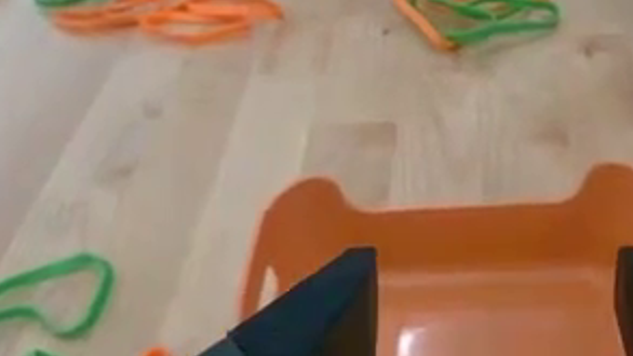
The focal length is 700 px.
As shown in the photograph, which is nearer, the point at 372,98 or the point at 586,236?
the point at 586,236

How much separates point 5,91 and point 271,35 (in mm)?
170

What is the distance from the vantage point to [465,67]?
0.413 m

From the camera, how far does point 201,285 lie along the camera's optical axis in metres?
0.333

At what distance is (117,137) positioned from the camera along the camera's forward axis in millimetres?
425

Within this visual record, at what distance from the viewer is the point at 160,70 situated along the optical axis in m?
0.467

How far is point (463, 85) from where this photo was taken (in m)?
0.403

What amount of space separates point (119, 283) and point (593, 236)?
215 millimetres

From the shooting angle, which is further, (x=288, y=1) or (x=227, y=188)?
(x=288, y=1)

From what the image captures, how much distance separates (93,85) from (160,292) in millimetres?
186

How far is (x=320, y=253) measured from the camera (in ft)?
0.975

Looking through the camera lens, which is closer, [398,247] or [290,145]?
[398,247]

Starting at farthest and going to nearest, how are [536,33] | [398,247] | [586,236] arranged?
[536,33]
[398,247]
[586,236]

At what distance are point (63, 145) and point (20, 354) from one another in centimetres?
14.1

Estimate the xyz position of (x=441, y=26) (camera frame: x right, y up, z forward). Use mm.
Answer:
(81, 98, 445)

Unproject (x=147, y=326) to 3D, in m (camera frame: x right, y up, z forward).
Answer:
(-0.072, -0.065, 0.322)

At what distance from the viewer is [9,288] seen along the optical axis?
35.3cm

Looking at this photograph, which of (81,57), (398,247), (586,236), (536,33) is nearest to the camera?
(586,236)

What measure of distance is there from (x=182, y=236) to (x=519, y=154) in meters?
0.174

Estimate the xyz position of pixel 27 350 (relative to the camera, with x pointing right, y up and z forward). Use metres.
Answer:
(-0.122, -0.074, 0.325)

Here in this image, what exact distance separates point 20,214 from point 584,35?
0.336 m

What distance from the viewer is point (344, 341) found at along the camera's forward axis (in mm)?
83

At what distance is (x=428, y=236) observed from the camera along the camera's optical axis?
0.967 ft
